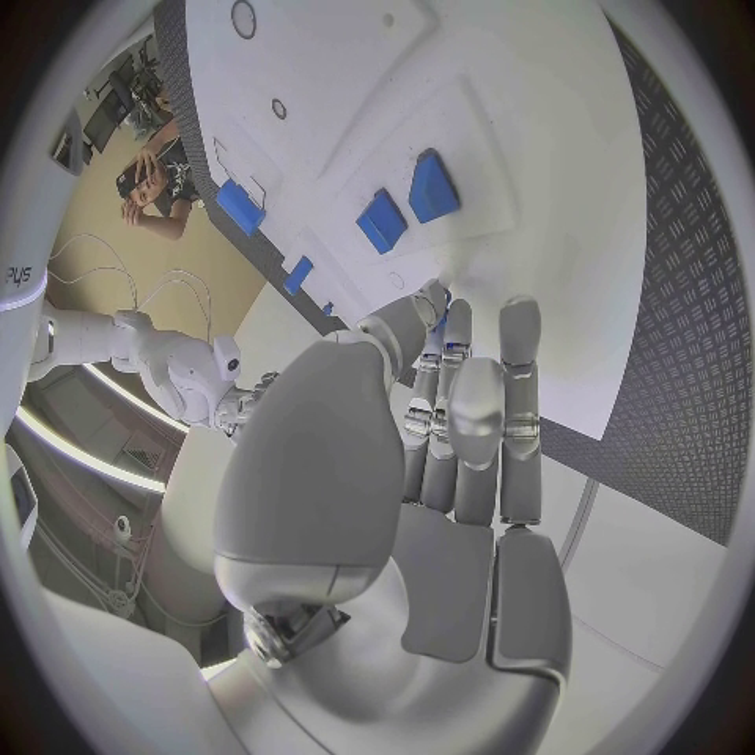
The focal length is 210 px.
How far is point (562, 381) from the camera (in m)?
0.120
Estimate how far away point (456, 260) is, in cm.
11.0
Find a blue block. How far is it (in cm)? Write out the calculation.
Position in the image: (381, 220)
Edges: (369, 203), (395, 239)
Size in pixels = √((395 − 369)² + (239 − 203)²) = 44 px
True size ≈ 2.0 cm
Distance = focal length × true size / size in pixels = 210 × 2.0 / 44 = 9.5 cm
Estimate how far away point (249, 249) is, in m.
0.444
